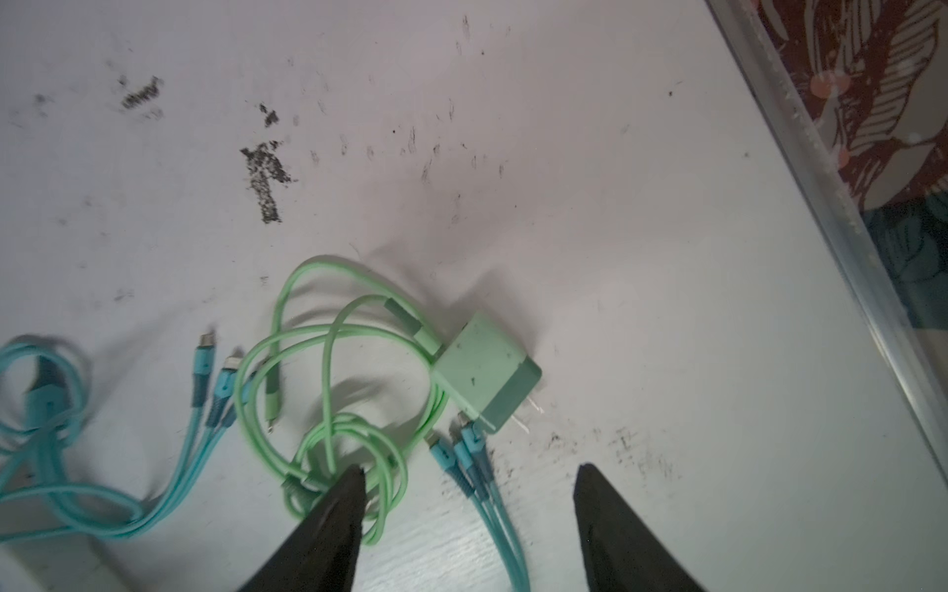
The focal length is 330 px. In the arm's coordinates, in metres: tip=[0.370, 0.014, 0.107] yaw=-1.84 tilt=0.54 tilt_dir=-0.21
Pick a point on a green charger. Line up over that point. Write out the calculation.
Green charger: at (485, 371)
Going straight down, the gripper lands at: (473, 411)
Gap right in the picture: about 0.005 m
Gap up in the picture: about 0.018 m
Picture right, in the arm's axes = (cos(yaw), sin(yaw)) = (cos(-1.84), sin(-1.84)) = (-0.266, -0.964)
Picture up, in the arm's axes = (-sin(yaw), cos(yaw)) = (0.964, -0.266)
Move = gap right * picture right + gap up * picture up = 0.005 * (-0.266, -0.964) + 0.018 * (0.964, -0.266) = (0.016, -0.010) m
Target = tip + move = (0.370, 0.014) + (0.016, -0.010) = (0.386, 0.004) m
Distance to move = sqrt(0.016^2 + (-0.010)^2) = 0.019 m
Lined up before the move (within 0.02 m)? 0.019 < 0.02, so yes
